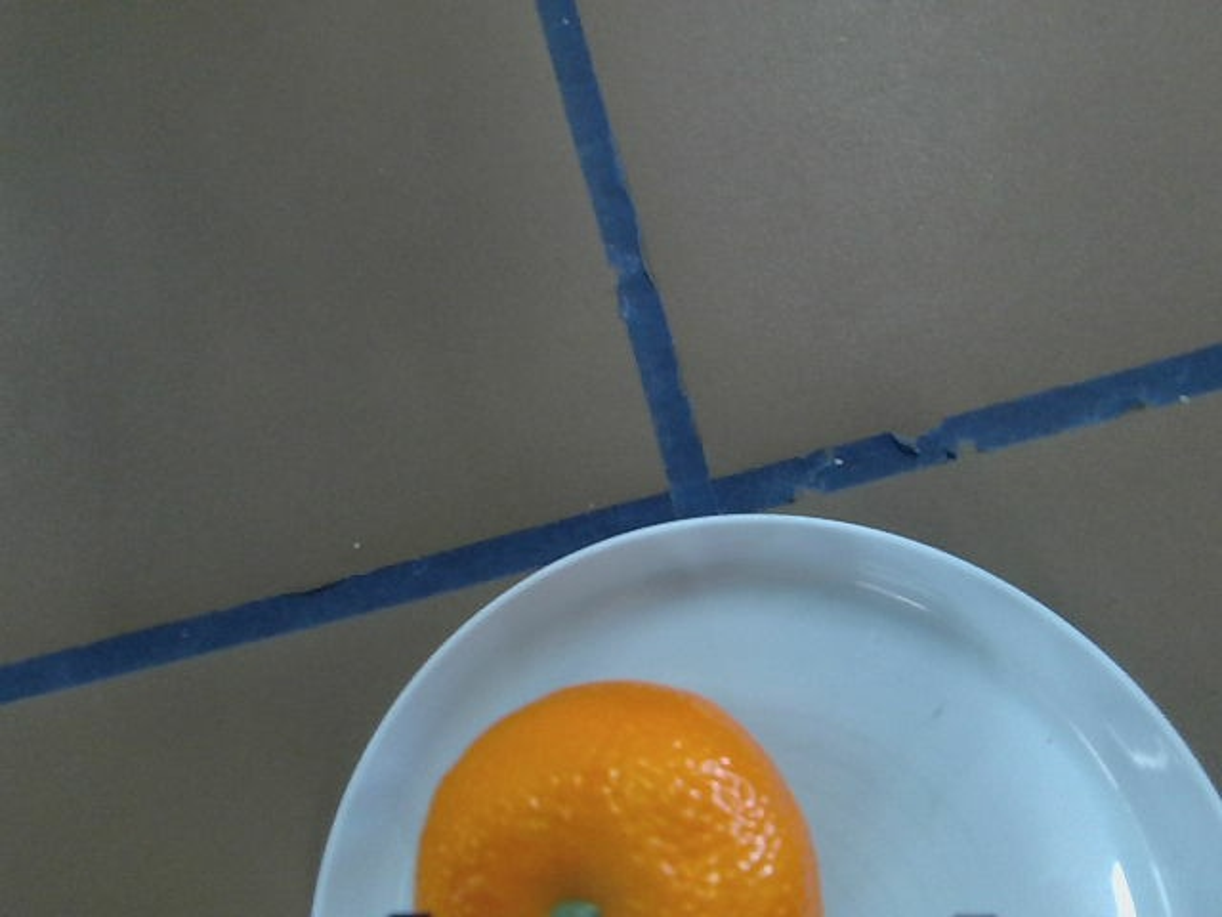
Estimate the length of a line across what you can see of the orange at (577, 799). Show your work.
Physical size ≈ 7.0 cm
Edge pixels: (434, 799), (795, 799)
Apparent size = 795 - 434 = 361 px
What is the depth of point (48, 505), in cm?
23.3
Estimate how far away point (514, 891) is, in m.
0.154
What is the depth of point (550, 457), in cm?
21.3
